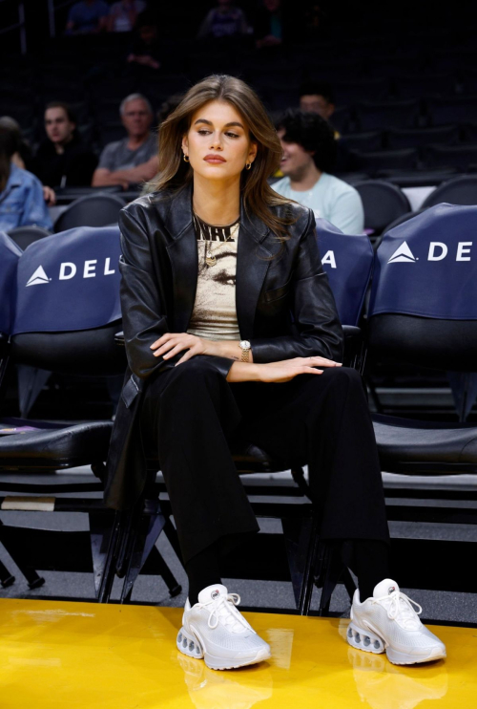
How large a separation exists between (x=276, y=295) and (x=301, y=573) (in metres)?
0.65

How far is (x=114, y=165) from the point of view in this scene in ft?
33.8

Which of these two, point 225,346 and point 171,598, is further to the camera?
point 171,598

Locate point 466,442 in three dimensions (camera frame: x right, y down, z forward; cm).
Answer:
(46, 18, 335)

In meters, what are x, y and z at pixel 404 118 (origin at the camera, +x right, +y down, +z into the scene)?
(1.24, -1.76, 12.40)

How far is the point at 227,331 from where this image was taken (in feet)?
12.5

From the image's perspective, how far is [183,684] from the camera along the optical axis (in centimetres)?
282

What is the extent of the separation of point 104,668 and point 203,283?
108 centimetres

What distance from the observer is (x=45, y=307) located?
15.9ft

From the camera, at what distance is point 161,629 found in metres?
3.34

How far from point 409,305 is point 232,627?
5.48 ft

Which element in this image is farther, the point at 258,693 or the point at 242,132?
the point at 242,132

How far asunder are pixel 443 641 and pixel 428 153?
794cm

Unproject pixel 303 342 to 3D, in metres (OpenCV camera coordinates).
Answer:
(0.14, -0.03, 3.66)

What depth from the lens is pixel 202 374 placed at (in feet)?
10.4

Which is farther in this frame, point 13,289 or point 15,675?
point 13,289

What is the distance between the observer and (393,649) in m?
2.94

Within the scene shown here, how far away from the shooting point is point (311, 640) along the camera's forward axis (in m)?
3.17

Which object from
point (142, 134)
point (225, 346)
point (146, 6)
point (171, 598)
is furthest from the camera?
point (146, 6)

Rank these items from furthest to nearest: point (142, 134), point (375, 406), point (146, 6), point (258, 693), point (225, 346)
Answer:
point (146, 6)
point (142, 134)
point (375, 406)
point (225, 346)
point (258, 693)

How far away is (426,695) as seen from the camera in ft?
8.86

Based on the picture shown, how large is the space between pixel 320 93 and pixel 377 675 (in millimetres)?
6874

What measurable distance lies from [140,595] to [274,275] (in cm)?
115
